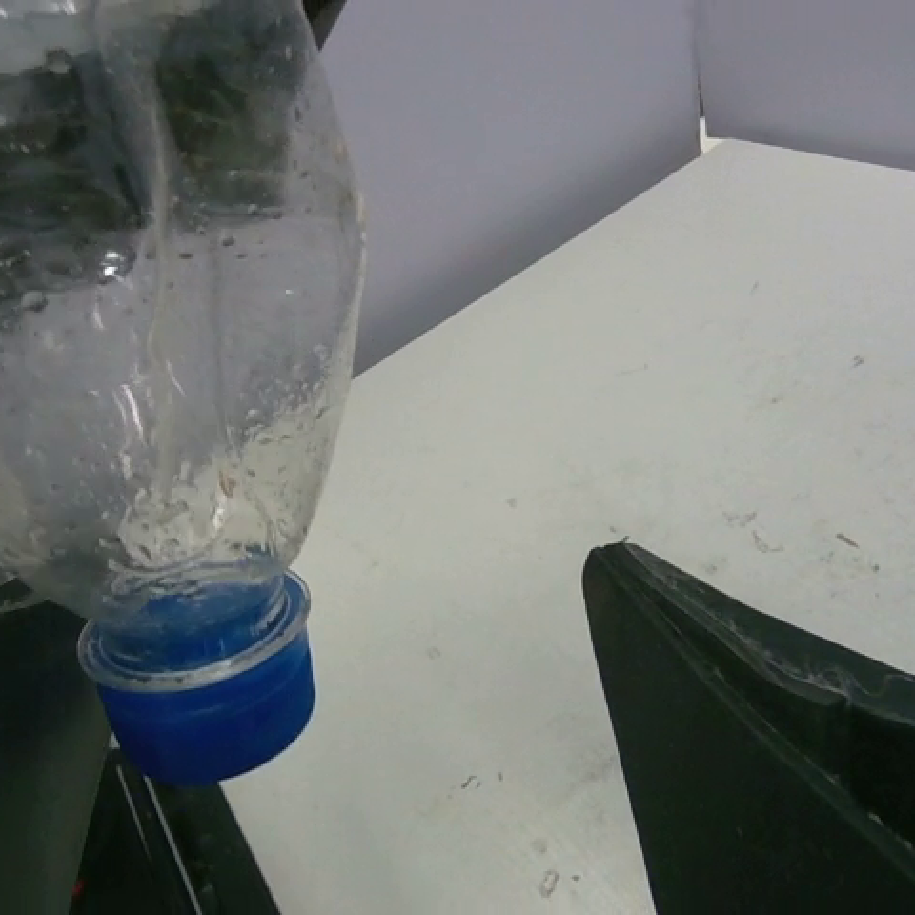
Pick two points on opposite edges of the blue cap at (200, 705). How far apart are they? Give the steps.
Real span ≈ 2.8 cm
Edges: (118, 744), (309, 654)
Apparent span = √((309 − 118)² + (744 − 654)²) = 211 px
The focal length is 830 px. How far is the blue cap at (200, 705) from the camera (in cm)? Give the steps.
Depth = focal length × real span / apparent span = 830 × 2.8 / 211 = 11.0 cm
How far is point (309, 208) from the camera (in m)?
0.086
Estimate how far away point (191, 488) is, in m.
0.089
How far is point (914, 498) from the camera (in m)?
0.445
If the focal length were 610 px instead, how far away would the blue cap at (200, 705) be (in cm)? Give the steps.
Depth = focal length × real span / apparent span = 610 × 2.8 / 211 = 8.1 cm
